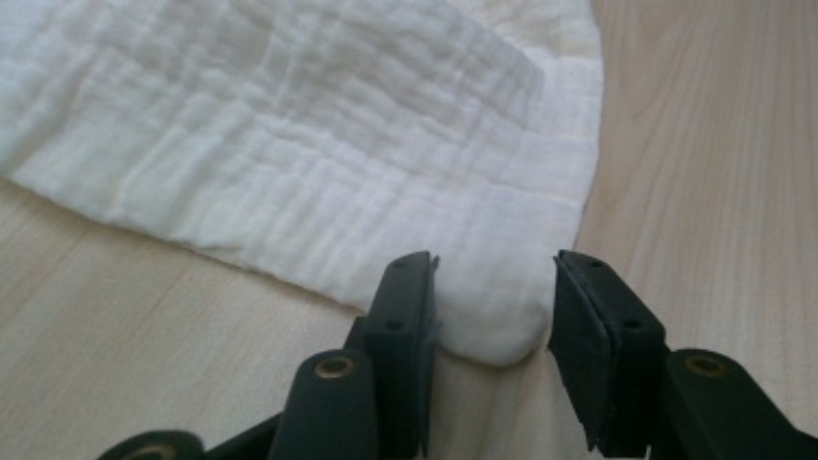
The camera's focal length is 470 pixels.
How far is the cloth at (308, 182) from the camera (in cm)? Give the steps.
True size ≈ 15.0 cm
Edge pixels: (18, 182), (591, 182)
Size in pixels = 591 − 18 = 573 px
Depth = focal length × true size ÷ size in pixels = 470 × 15.0 ÷ 573 = 12.3 cm
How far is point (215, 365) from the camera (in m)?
0.105
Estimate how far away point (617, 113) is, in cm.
15.8
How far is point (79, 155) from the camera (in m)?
0.121
